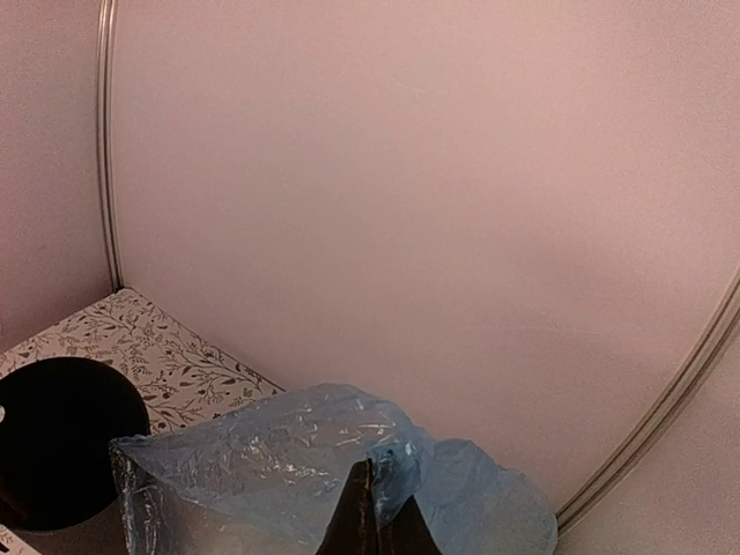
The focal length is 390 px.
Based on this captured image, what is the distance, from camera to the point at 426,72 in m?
0.42

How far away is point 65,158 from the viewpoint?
0.69 metres

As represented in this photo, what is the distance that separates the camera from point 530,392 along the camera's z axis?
0.52 metres

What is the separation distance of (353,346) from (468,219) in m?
0.29

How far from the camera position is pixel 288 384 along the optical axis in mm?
754

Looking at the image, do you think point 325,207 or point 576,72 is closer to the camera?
point 576,72

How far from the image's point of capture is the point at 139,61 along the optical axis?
0.63m

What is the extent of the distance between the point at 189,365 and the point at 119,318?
253 mm

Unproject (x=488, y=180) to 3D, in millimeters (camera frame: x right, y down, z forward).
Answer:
(137, -111, 443)

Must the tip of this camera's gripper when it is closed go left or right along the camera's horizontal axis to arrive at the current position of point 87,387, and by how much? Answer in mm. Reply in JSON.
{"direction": "left", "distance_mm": 240}

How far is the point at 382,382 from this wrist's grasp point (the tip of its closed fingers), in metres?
0.56

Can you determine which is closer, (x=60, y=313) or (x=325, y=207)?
(x=325, y=207)

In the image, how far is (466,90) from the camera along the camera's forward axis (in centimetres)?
41.1

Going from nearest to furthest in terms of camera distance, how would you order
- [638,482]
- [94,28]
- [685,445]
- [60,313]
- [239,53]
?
[685,445], [638,482], [239,53], [94,28], [60,313]

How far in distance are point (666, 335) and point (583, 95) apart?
308 mm

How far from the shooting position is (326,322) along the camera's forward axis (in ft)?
2.11

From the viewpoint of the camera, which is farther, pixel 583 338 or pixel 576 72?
pixel 583 338

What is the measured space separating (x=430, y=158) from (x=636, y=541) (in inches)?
21.33

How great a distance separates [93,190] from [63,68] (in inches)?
12.29

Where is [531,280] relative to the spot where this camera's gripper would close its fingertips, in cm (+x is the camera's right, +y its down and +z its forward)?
(19.6, -4.6, 36.8)

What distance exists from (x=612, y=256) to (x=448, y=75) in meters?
0.28

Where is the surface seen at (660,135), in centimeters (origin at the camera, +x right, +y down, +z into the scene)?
(31.1, -15.0, 32.7)

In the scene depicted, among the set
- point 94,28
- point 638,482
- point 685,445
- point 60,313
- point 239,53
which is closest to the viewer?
point 685,445

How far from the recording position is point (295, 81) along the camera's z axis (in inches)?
19.84

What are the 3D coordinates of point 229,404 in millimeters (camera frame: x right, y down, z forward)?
(-276, 249, 704)

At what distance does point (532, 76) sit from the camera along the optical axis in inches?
14.65

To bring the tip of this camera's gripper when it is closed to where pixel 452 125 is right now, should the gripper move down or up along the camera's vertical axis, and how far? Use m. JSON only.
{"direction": "up", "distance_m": 0.229}
